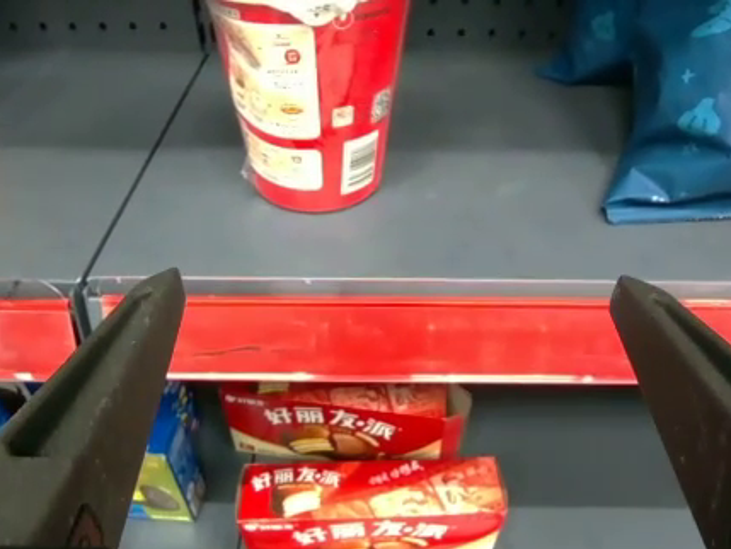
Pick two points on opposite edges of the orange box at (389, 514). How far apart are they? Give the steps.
Real size ≈ 25.0 cm
Endpoints: (237, 519), (506, 511)
Size in the image = √((506 - 237)² + (519 - 511)²) = 269 px
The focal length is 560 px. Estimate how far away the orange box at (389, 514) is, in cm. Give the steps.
Depth = focal length × real size / size in the image = 560 × 25.0 / 269 = 52.0 cm
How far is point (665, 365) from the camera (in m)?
0.10
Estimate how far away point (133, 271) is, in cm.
26.5
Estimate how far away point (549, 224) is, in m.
0.29
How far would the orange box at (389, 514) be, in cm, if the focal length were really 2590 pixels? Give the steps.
Depth = focal length × real size / size in the image = 2590 × 25.0 / 269 = 240.7 cm
